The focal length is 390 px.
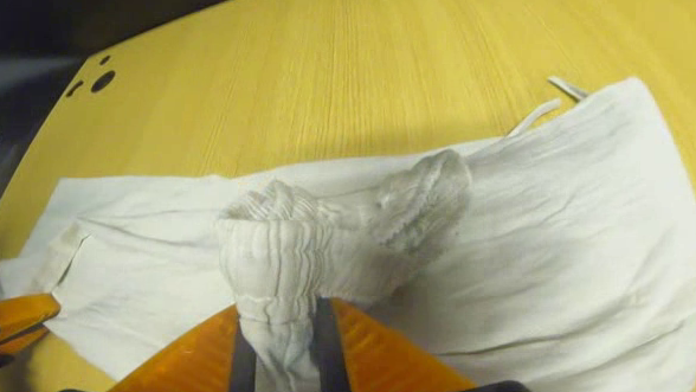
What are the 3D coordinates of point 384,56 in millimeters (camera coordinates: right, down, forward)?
(41, -160, 365)

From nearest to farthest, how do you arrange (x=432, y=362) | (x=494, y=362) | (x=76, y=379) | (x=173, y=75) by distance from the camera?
(x=432, y=362), (x=494, y=362), (x=76, y=379), (x=173, y=75)

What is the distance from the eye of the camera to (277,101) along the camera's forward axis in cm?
37.9

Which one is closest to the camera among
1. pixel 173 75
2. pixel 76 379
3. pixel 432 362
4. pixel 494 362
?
pixel 432 362

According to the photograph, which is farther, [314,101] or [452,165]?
[314,101]

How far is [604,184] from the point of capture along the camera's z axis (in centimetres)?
19.6

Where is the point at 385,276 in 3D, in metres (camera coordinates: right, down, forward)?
(0.021, 0.050, 0.205)

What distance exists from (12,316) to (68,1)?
0.576 meters

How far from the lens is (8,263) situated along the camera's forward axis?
1.185 ft

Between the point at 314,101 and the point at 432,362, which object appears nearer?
the point at 432,362

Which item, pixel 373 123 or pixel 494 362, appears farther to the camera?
pixel 373 123

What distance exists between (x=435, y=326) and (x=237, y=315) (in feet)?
0.363

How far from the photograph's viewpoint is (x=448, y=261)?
0.212 metres

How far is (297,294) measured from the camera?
0.465ft

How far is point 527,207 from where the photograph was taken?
0.211 metres

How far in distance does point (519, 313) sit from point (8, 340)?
0.449 m

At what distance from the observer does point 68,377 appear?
25.7 cm

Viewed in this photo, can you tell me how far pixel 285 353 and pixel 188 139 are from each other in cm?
33.1

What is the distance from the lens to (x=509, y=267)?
0.658 feet

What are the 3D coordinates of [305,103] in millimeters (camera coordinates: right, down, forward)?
(-40, -103, 363)

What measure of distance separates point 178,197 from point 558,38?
40.7 centimetres

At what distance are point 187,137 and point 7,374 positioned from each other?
431 millimetres

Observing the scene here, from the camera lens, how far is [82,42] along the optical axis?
0.527 metres
